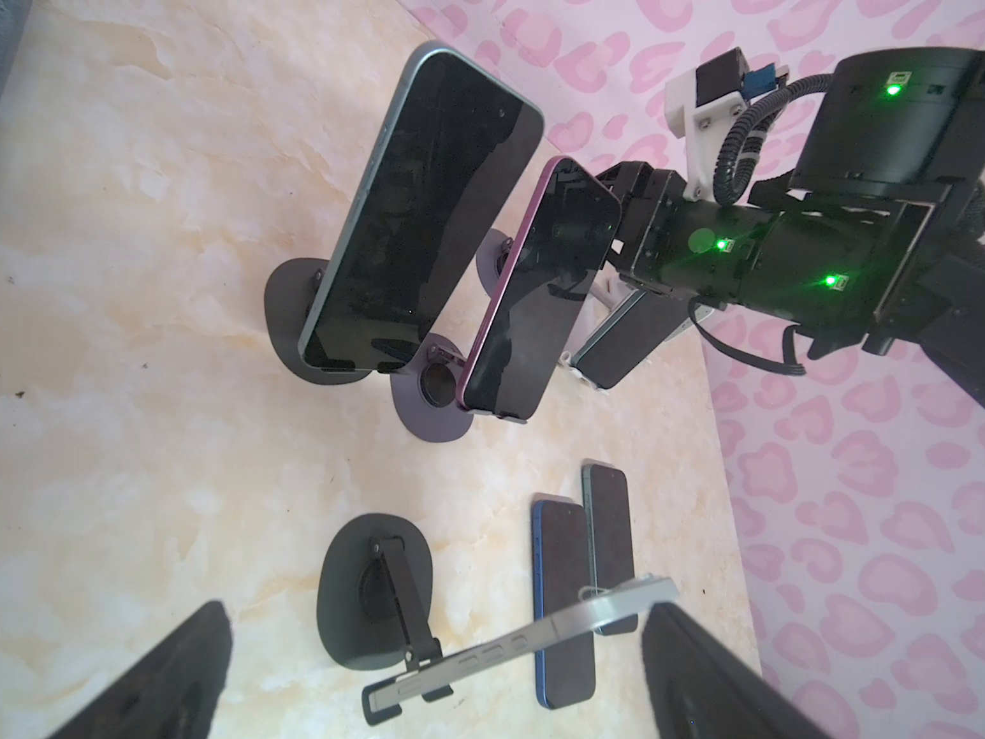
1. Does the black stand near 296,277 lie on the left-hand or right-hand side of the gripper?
left
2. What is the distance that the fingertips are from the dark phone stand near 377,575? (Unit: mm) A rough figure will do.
182
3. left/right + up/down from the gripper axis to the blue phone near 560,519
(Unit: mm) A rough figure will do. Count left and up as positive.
(-114, -184)
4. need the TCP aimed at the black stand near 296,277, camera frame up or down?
up
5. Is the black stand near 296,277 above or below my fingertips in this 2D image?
above
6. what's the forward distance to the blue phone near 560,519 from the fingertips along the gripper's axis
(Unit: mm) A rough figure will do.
226
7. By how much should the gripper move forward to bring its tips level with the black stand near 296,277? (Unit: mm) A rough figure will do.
217
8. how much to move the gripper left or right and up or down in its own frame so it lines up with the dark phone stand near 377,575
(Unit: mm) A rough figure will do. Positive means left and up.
(33, -129)
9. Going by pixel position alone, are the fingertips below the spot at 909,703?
no
